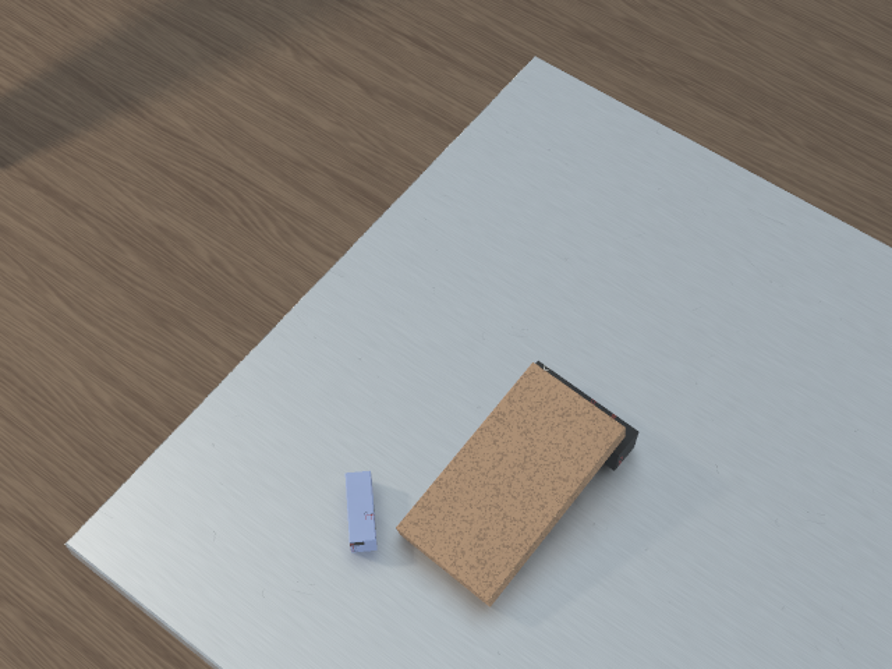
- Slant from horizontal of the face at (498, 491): 11°
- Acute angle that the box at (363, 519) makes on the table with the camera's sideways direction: 84°
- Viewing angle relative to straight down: 31°
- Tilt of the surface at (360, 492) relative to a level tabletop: 0°
